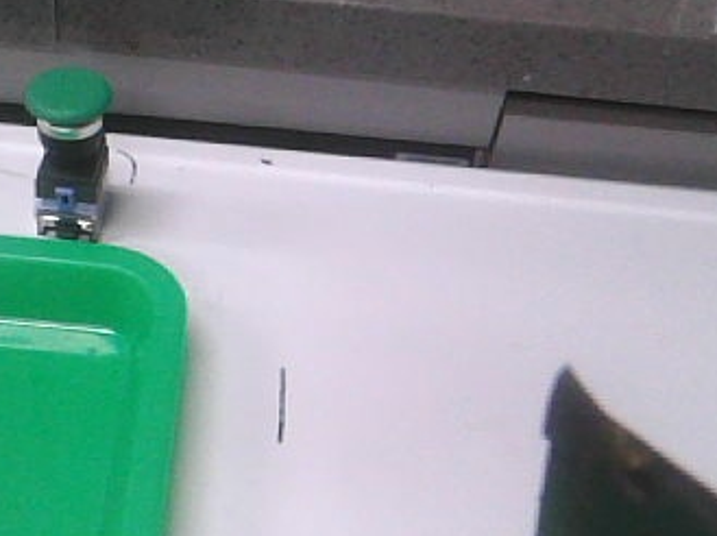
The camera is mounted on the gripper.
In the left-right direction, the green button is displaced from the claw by 6.5 cm left.
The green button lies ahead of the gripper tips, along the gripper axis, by 35.8 cm.
